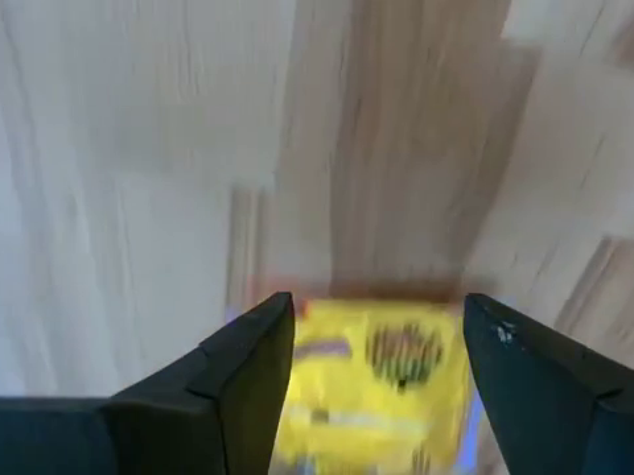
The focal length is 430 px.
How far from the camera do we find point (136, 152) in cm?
11.4

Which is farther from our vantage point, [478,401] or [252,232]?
[478,401]

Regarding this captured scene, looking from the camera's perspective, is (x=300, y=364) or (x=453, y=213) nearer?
(x=453, y=213)

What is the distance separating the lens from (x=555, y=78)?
0.092m

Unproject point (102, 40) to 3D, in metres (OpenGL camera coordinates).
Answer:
(-0.049, 0.046, -0.102)

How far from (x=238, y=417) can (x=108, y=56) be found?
88 mm

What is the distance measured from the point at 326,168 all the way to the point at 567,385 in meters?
0.072

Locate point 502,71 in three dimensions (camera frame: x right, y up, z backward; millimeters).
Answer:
(41, 37, -93)

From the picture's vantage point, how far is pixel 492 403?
8.6cm

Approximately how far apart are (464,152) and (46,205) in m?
0.116

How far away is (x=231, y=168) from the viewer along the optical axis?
113mm

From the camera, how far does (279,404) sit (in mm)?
89

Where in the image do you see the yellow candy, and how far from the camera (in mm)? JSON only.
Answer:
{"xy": [374, 383], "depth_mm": 130}

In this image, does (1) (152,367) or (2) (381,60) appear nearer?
(2) (381,60)

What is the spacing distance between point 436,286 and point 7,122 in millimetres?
123

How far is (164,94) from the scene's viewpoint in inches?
4.17

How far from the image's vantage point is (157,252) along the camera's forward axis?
130 millimetres

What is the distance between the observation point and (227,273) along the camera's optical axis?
0.427 feet
